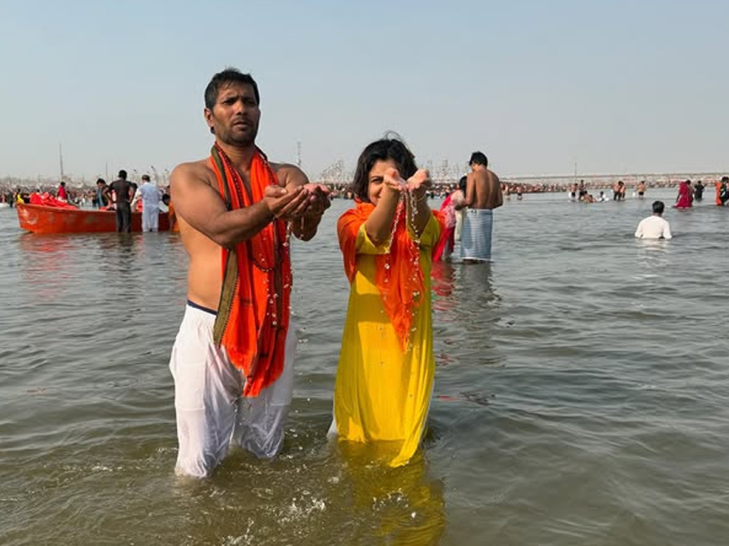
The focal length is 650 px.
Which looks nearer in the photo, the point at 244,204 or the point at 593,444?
the point at 244,204

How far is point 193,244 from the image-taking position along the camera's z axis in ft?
9.46

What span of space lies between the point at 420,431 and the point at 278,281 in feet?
3.34

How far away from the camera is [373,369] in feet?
10.5

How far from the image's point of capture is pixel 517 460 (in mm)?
3422

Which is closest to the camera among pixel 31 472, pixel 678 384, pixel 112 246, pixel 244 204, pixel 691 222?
pixel 244 204

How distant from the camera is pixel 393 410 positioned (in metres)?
3.20

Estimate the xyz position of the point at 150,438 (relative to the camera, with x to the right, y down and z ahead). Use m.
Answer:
(-1.26, 0.98, 3.82)

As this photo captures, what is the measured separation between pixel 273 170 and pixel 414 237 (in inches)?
29.0

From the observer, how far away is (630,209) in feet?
104

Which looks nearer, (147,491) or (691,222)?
(147,491)

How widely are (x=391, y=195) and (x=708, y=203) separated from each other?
4159cm

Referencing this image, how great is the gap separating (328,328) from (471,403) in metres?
2.52

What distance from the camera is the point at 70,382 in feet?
16.1

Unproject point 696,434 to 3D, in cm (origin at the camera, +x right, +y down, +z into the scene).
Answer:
(188, 91, 368)

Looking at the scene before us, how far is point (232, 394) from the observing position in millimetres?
2992

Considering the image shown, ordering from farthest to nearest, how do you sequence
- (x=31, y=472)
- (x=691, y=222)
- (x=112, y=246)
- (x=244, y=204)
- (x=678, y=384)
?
(x=691, y=222), (x=112, y=246), (x=678, y=384), (x=31, y=472), (x=244, y=204)

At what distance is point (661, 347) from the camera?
5.51 meters

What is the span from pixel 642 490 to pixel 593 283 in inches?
248

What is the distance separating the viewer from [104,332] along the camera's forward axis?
6496mm

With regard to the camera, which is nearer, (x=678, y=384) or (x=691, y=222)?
(x=678, y=384)

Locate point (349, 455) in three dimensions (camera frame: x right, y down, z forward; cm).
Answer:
(-8, 93, 330)

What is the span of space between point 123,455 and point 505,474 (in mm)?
2073
